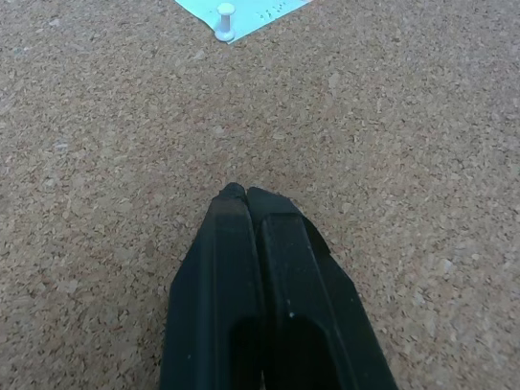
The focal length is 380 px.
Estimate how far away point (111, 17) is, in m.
0.155
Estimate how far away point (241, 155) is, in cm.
11.8
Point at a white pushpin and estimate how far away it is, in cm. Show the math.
Location: (225, 33)
Opposite edges: (224, 40), (225, 3)
Size in pixels = √((225 - 224)² + (40 - 3)²) = 37 px
Physical size ≈ 1.5 cm
Distance = focal length · physical size / size in pixels = 380 · 1.5 / 37 = 15.4 cm
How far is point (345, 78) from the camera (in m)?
0.136
